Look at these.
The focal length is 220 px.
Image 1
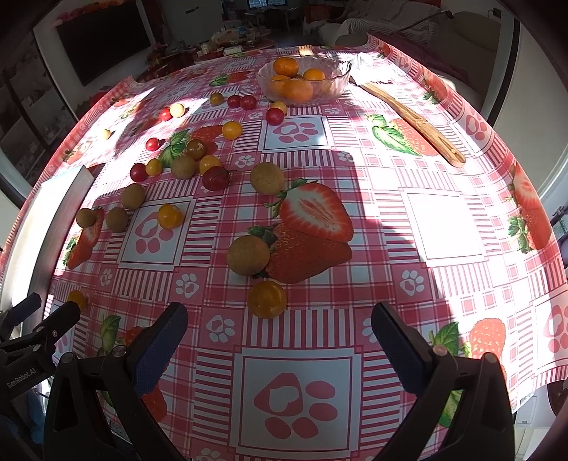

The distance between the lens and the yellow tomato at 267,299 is 0.12 m.
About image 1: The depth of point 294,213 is 0.16 m.
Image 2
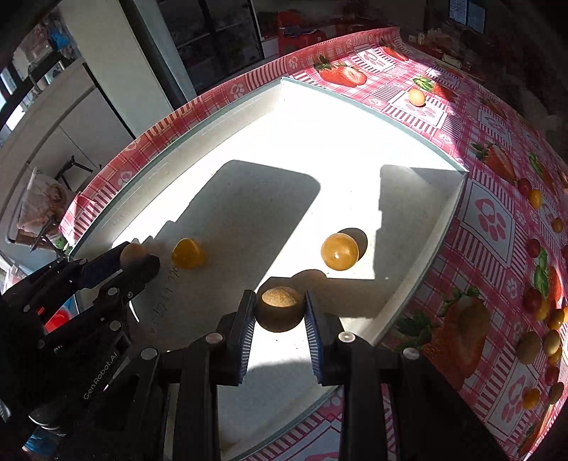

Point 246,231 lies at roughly 0.15 m from the camera.
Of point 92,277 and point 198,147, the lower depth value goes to point 92,277.
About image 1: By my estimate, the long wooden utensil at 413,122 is 0.20 m from the camera.
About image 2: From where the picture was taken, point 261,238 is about 0.15 m away.
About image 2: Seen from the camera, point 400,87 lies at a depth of 0.23 m.
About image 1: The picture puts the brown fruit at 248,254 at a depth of 0.13 m.
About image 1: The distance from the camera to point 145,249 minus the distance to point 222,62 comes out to -0.27 m.
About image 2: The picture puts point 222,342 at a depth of 0.07 m.
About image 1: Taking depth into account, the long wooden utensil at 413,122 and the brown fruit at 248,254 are 0.25 m apart.
